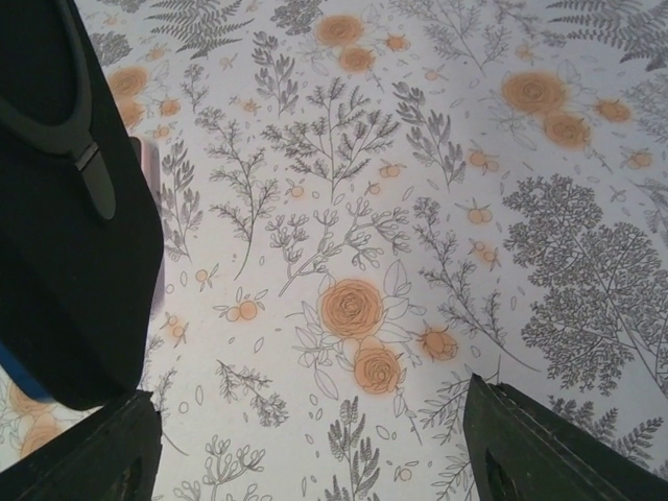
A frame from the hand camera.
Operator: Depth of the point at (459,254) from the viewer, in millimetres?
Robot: 292mm.
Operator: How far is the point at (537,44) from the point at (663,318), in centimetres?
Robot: 23.4cm.
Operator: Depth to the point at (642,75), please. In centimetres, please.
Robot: 34.7cm.
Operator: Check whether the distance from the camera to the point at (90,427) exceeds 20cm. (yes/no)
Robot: No.
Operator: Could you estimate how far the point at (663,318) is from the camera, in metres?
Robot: 0.264m.
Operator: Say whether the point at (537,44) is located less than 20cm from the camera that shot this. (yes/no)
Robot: No.
